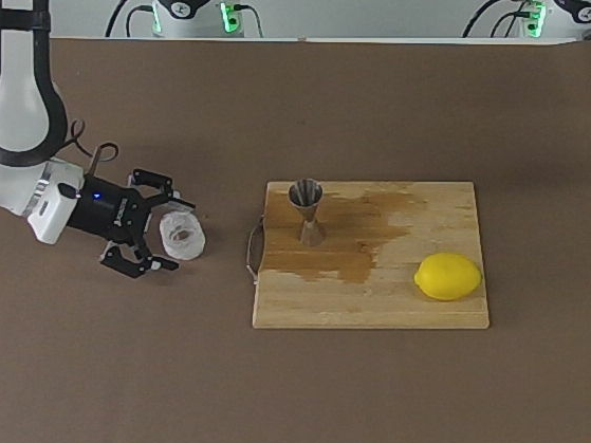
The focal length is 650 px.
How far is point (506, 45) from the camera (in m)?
1.249
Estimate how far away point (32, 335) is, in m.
0.898
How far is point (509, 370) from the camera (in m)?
0.877
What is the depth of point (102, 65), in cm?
120.7
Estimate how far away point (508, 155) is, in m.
1.091
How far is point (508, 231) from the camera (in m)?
1.004
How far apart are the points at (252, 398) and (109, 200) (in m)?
0.324
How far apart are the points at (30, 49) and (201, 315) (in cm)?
42.0
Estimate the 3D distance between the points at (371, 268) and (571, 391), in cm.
31.6
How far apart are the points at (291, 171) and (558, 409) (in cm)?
53.5
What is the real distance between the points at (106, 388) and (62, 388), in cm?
5.7
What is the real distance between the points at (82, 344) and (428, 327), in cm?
47.7
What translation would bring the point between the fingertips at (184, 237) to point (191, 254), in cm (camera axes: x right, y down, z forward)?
1.1, 2.5, 0.0
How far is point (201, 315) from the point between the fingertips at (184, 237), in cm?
11.9
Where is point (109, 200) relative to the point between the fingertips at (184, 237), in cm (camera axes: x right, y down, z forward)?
-7.4, -6.0, -9.1
